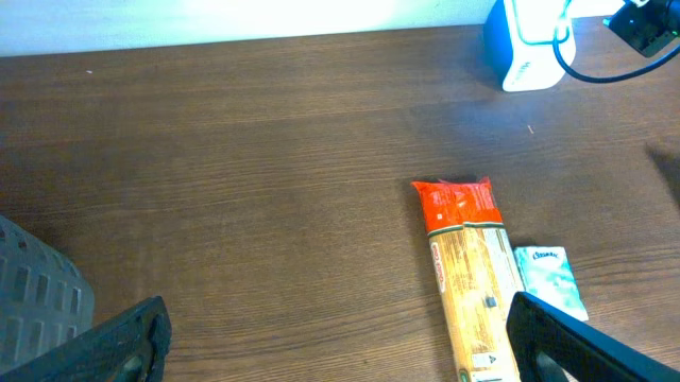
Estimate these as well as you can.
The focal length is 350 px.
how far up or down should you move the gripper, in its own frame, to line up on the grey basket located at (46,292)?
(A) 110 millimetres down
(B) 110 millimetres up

(A)

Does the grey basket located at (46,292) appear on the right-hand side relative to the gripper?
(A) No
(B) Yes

(A)

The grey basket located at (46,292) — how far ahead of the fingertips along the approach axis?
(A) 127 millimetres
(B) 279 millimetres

(A)

